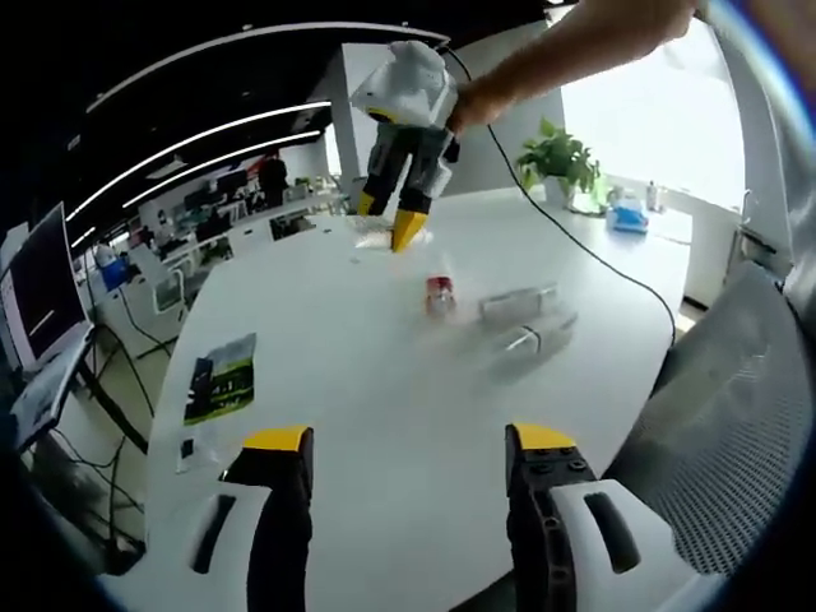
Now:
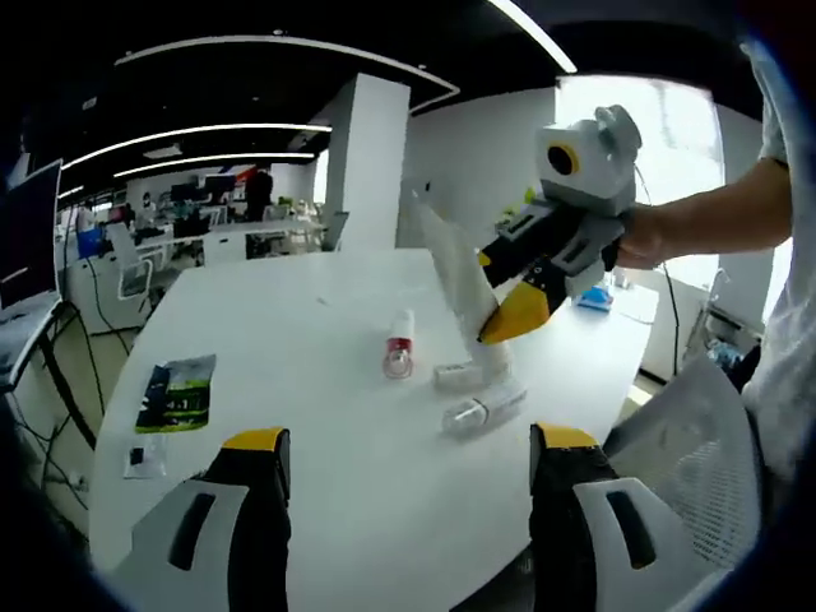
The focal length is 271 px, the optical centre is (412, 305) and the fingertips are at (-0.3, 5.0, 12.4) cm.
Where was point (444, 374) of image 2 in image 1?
[489, 306]
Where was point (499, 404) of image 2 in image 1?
[551, 329]
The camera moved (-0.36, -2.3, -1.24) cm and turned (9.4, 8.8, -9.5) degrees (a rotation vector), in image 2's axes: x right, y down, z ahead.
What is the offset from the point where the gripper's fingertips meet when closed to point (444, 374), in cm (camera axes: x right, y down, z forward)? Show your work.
In image 1: (489, 306)
Lens distortion: too large to triangulate
Estimated depth ≈ 33.8 cm
Right of the camera ≈ 4.0 cm
Down from the camera ≈ 8.8 cm
From the fingertips = (right, down, depth) − fingertips = (4.0, 8.8, 33.8) − (-0.3, 5.0, 12.4) = (4.3, 3.8, 21.4) cm
Is that point where the fingertips would close? no
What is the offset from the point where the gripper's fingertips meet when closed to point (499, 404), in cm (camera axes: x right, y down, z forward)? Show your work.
In image 1: (551, 329)
Lens distortion: too large to triangulate
Estimated depth ≈ 28.6 cm
Right of the camera ≈ 9.9 cm
Down from the camera ≈ 11.4 cm
From the fingertips = (right, down, depth) − fingertips = (9.9, 11.4, 28.6) − (-0.3, 5.0, 12.4) = (10.2, 6.4, 16.2) cm
Is that point where the fingertips would close? no
